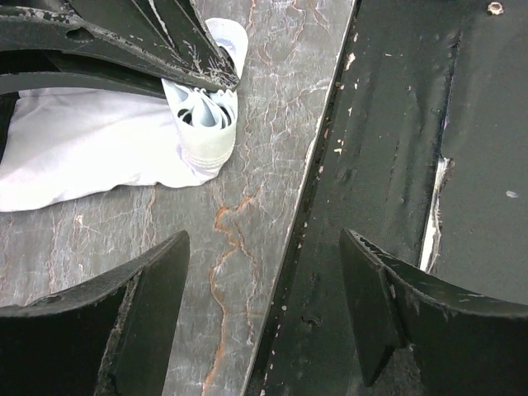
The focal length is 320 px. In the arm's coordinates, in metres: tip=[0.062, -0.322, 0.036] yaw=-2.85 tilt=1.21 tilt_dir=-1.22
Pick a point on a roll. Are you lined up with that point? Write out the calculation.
Roll: at (203, 124)
Spot straight below the gripper: (272, 249)
Gap right in the picture: about -0.028 m
Gap up in the picture: about 0.054 m
Picture right, in the arm's axes = (cos(yaw), sin(yaw)) = (cos(-2.85), sin(-2.85)) = (-0.958, -0.287)
Picture up, in the arm's axes = (-sin(yaw), cos(yaw)) = (0.287, -0.958)
Move = gap right * picture right + gap up * picture up = -0.028 * (-0.958, -0.287) + 0.054 * (0.287, -0.958) = (0.042, -0.044) m
New position = tip + move = (0.062, -0.322) + (0.042, -0.044) = (0.104, -0.366) m
Distance to move = sqrt(0.042^2 + (-0.044)^2) = 0.061 m
Lined up (within 0.02 m)? 0.061 >= 0.02, so no
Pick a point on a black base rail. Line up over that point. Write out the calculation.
Black base rail: at (412, 148)
Spot straight below the gripper: (272, 249)
Gap right in the picture: about 0.077 m
Gap up in the picture: about 0.051 m
Picture right, in the arm's axes = (cos(yaw), sin(yaw)) = (cos(-2.85), sin(-2.85)) = (-0.958, -0.287)
Picture up, in the arm's axes = (-sin(yaw), cos(yaw)) = (0.287, -0.958)
Move = gap right * picture right + gap up * picture up = 0.077 * (-0.958, -0.287) + 0.051 * (0.287, -0.958) = (-0.059, -0.071) m
New position = tip + move = (0.062, -0.322) + (-0.059, -0.071) = (0.003, -0.393) m
Distance to move = sqrt((-0.059)^2 + (-0.071)^2) = 0.092 m
Lined up before the move (within 0.02 m)? 0.092 >= 0.02, so no
